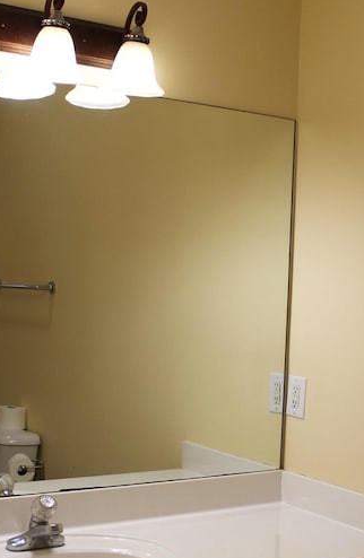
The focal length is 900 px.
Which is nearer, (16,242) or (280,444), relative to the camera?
(16,242)

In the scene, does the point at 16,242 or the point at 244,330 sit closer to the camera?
the point at 16,242

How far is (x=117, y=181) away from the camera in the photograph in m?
2.35

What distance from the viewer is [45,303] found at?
7.28 ft

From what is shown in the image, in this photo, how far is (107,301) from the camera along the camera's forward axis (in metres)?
2.34

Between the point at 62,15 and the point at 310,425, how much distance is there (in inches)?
50.0

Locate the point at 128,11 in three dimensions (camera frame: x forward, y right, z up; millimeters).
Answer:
(2320, -135, 674)

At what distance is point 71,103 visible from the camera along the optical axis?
7.39 ft

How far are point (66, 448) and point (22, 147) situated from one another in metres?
0.75

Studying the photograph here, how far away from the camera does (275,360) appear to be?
2600mm

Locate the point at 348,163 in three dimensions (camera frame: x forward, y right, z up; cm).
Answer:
(245, 45, 31)

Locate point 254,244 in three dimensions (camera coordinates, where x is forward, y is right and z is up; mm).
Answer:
(2577, 209, 98)

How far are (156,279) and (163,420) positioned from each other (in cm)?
39

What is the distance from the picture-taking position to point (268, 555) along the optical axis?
6.79ft

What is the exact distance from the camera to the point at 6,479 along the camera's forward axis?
83.4 inches

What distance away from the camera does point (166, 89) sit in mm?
2398

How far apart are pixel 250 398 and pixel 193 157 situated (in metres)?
0.70

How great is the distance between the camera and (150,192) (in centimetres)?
243

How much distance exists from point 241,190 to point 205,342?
1.46ft

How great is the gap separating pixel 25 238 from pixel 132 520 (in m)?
0.78
